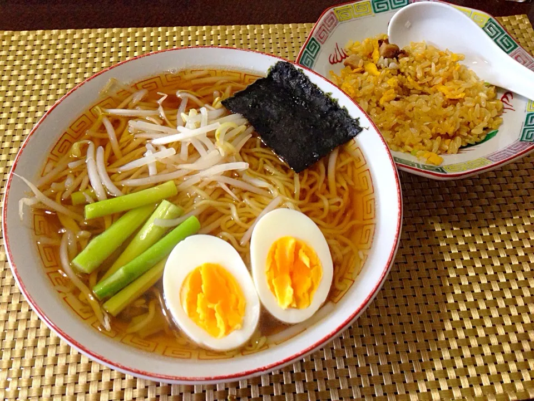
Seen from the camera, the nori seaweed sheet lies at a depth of 29 cm.
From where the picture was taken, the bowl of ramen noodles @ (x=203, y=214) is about 28 cm away.
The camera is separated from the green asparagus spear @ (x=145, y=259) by 25 cm.
